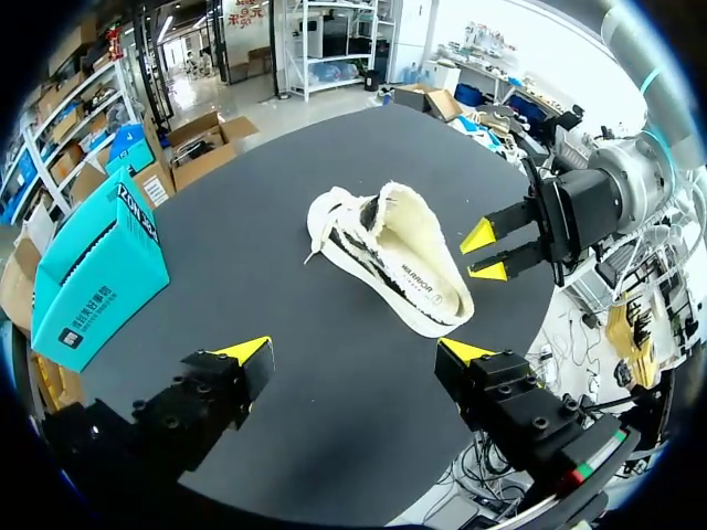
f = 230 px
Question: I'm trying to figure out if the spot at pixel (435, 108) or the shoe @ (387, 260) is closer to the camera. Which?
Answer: The shoe @ (387, 260).

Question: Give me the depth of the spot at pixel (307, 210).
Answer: 37.8 cm.

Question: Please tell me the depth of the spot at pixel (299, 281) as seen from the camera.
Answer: 30.8 cm.

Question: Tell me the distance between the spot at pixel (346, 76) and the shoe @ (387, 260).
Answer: 358.3 cm.

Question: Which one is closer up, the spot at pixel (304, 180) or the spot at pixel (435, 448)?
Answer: The spot at pixel (435, 448).

